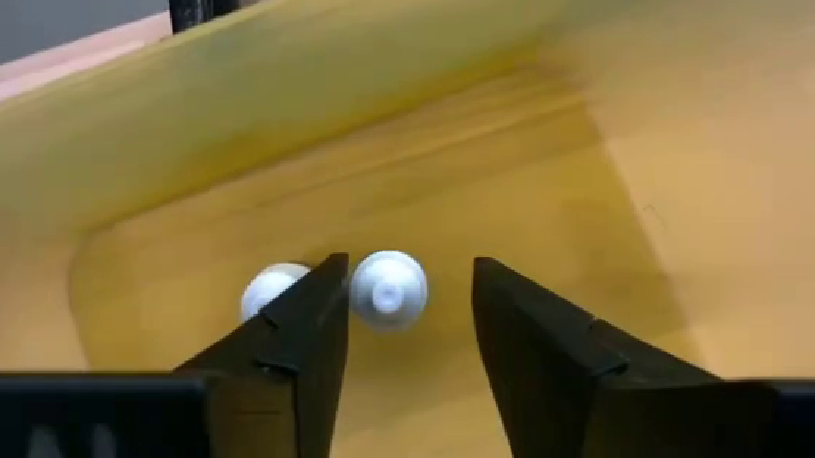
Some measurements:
### Need the left-right offset of the bin @ (667, 150) wrt the fingertips.
A. left: 76 mm
B. right: 76 mm
B.

### Suppose you drive the end effector forward by 91 mm. Would you still come up short of the bin @ (667, 150)?
A. Yes
B. No
B.

